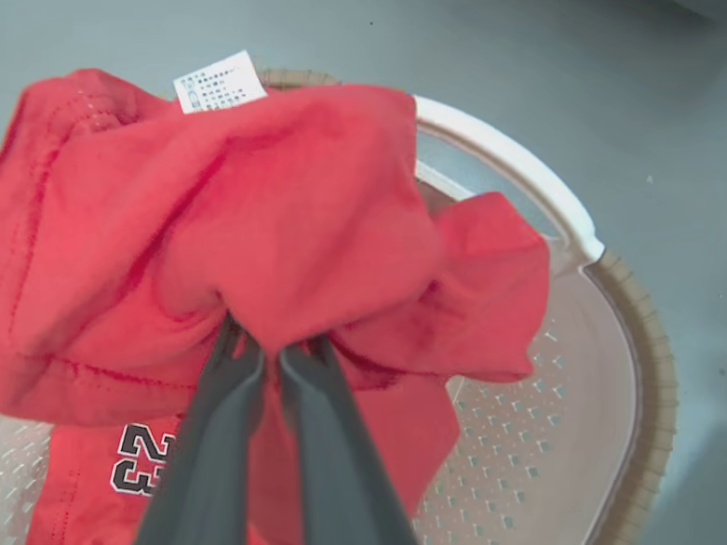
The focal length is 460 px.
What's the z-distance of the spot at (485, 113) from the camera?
0.357 m
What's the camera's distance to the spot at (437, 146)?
0.180 m
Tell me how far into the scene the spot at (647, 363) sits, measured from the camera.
0.185 m
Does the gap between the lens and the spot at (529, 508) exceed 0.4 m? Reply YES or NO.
NO
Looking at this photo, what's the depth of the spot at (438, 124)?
0.166 m
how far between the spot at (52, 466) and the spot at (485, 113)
0.369 m
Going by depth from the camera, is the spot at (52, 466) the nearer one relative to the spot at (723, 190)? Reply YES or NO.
YES
